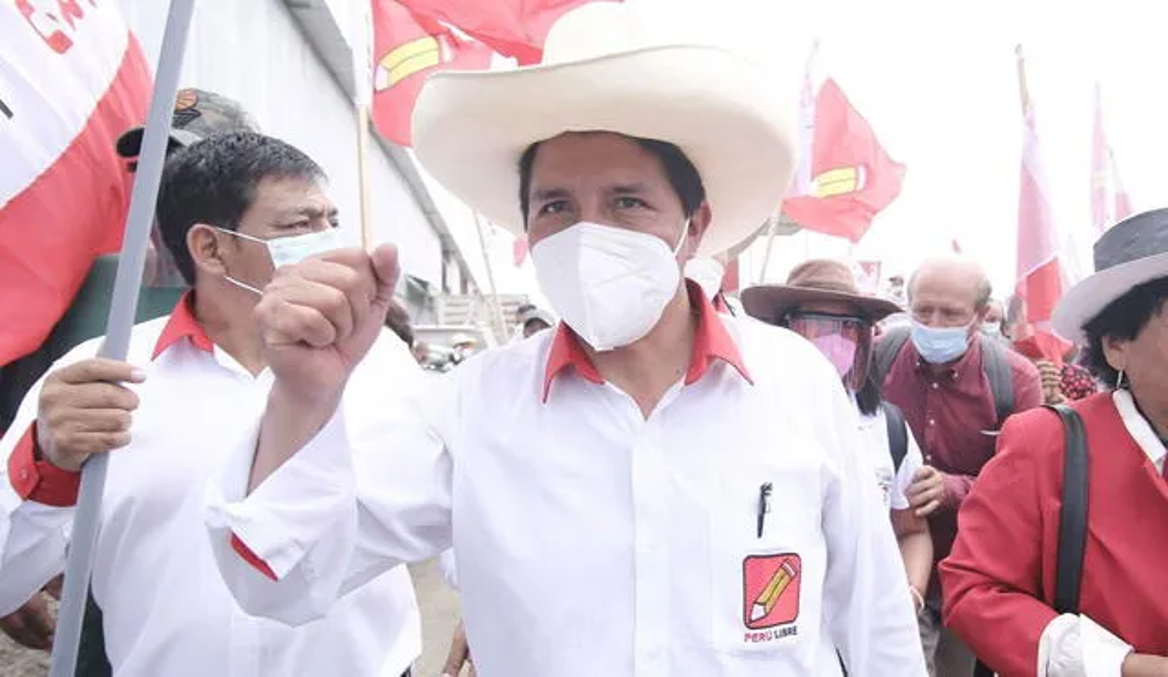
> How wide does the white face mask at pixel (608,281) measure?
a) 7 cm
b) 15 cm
b) 15 cm
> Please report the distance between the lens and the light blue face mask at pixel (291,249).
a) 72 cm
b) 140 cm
b) 140 cm
